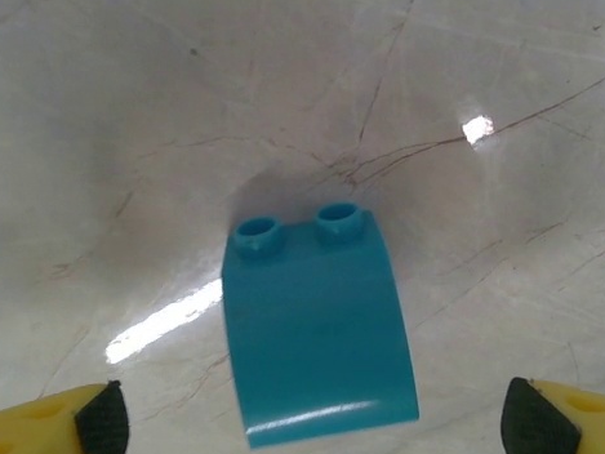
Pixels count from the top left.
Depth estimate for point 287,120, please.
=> 10 centimeters
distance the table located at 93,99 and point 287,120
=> 4 centimeters
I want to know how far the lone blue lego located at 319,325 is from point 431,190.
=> 4 centimeters
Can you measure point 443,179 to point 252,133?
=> 4 centimeters
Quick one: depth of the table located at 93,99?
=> 9 centimeters
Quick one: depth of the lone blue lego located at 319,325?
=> 9 centimeters
